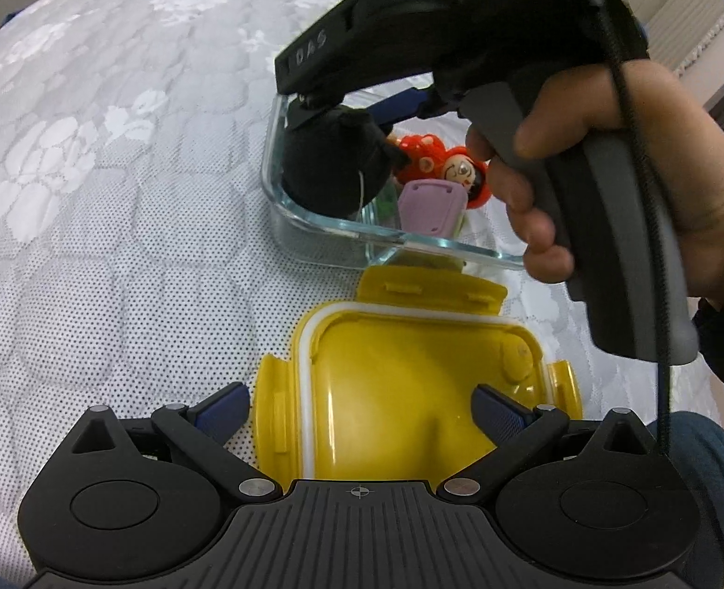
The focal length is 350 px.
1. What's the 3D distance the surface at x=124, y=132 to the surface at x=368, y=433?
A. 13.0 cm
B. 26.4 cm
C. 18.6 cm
B
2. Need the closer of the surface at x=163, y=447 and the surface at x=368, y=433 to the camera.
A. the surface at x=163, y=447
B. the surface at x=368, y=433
A
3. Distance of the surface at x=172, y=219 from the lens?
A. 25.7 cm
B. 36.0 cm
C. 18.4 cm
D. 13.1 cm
C
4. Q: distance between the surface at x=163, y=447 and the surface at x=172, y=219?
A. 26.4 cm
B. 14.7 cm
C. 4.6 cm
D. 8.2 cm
B
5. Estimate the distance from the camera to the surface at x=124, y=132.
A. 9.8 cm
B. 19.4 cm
B
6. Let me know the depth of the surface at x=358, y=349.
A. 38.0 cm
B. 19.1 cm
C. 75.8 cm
B
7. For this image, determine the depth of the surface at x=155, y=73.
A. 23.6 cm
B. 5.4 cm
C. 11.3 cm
A
